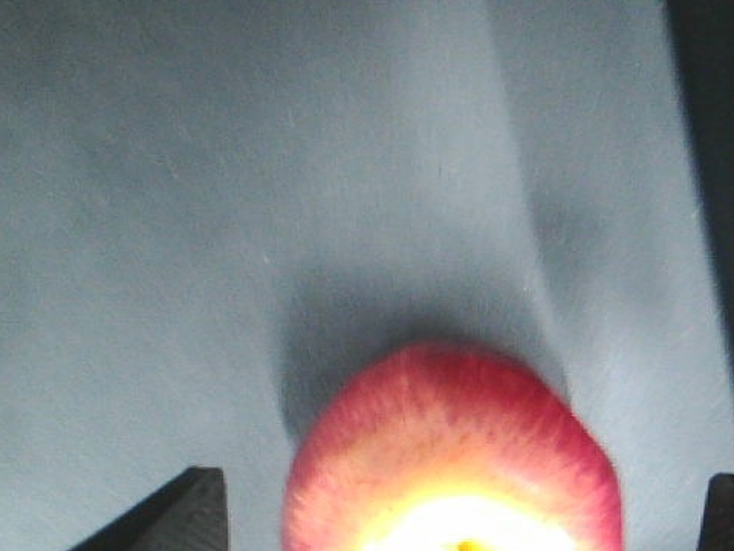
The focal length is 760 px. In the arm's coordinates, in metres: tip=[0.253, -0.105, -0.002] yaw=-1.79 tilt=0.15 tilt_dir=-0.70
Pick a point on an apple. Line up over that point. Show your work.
Apple: pixel (453, 522)
Going straight down, the gripper lands at: (470, 473)
Offset right in the image: about -0.003 m
Offset up in the image: about -0.010 m
Image right, in the arm's axes = (cos(yaw), sin(yaw)) = (cos(-1.79), sin(-1.79)) = (-0.217, -0.976)
Image up, in the arm's axes = (-sin(yaw), cos(yaw)) = (0.976, -0.217)
Move = offset right * image right + offset up * image up = -0.003 * (-0.217, -0.976) + (-0.010) * (0.976, -0.217) = (-0.009, 0.005) m
Goal = tip + move = (0.253, -0.105) + (-0.009, 0.005) = (0.244, -0.100) m
Length of the move = sqrt((-0.009)^2 + 0.005^2) = 0.010 m
Lined up to begin with (within 0.02 m)? 0.010 < 0.02, so yes
